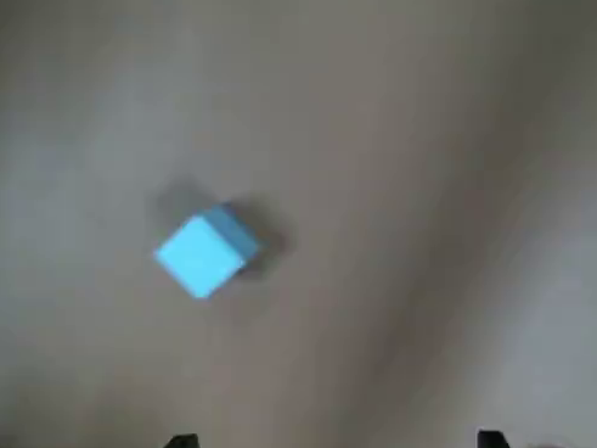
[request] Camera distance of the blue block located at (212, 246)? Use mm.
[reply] The camera is 432 millimeters from the blue block located at (212, 246).
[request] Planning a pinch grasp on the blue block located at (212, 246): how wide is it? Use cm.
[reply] Around 8.1 centimeters across.
